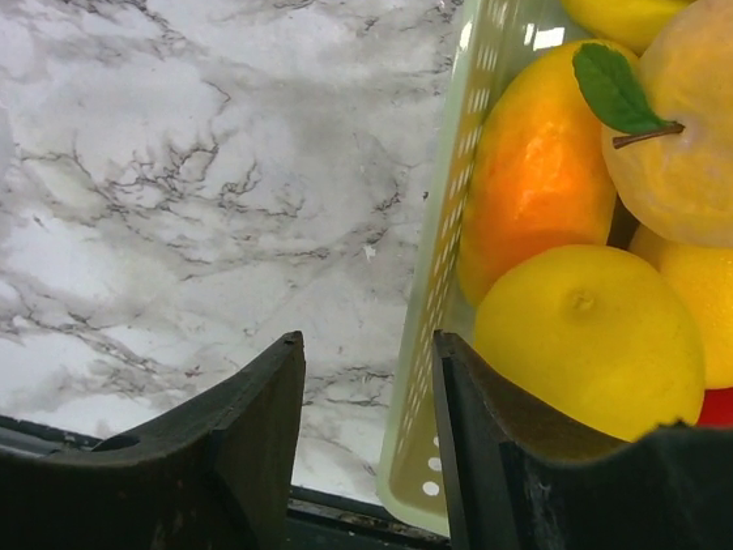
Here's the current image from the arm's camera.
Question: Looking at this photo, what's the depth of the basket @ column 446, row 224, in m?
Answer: about 0.195 m

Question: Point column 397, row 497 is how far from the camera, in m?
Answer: about 0.221 m

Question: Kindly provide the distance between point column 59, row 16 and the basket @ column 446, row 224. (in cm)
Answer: about 24.5 cm

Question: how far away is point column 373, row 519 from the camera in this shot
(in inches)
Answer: about 13.6 in

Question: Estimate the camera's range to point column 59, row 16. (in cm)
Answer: about 28.1 cm

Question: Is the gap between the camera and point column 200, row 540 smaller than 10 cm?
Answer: yes

